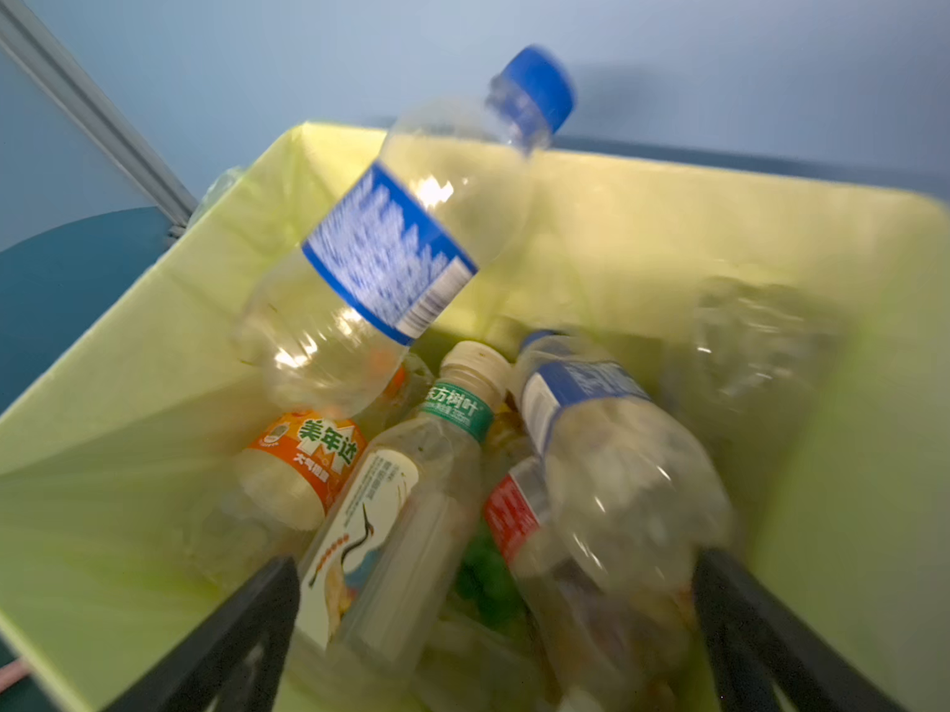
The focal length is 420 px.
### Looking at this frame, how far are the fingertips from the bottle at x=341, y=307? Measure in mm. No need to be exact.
122

